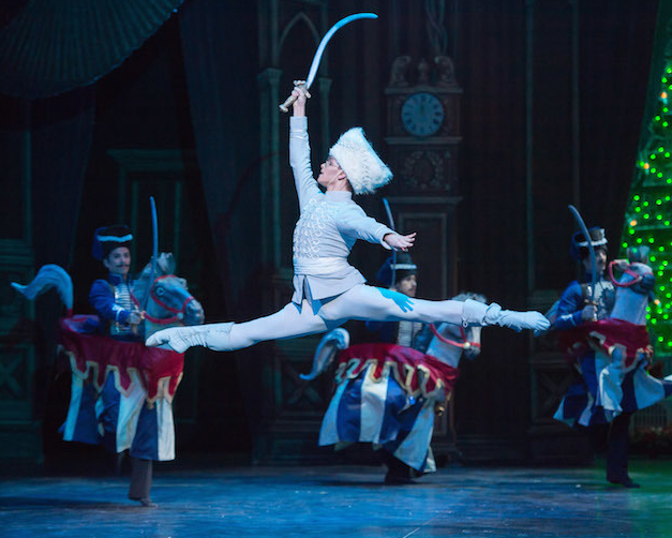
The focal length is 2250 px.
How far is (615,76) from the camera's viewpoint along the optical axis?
18516 mm

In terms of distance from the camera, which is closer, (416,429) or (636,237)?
(416,429)

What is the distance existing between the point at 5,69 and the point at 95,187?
10.1ft

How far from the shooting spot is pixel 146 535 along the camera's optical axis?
1019 centimetres

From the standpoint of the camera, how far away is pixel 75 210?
18.0 meters

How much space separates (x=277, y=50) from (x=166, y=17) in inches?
51.9

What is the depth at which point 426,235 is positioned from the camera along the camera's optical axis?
17891 mm

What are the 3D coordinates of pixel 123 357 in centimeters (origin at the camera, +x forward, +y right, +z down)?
(1262, -119, 50)

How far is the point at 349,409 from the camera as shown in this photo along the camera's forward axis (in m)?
14.6

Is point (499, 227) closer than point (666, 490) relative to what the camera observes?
No

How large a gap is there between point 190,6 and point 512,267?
3.37m

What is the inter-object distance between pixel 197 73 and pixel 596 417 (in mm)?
5397

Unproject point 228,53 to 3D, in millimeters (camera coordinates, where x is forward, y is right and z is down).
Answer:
(18095, -862, -1737)

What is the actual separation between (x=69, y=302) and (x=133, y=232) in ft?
20.6

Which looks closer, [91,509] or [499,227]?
[91,509]

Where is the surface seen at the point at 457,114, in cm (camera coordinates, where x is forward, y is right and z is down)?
(1809, 97, -125)

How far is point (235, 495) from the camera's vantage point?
13468 mm

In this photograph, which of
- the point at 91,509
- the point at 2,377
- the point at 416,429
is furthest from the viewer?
the point at 2,377

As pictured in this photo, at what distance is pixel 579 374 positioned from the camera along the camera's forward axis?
573 inches

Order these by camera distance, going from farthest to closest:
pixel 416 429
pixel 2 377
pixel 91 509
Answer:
pixel 2 377 > pixel 416 429 > pixel 91 509

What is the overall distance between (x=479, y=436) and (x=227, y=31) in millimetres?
3921

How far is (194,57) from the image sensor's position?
18.0 meters

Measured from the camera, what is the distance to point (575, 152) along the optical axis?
18141 mm
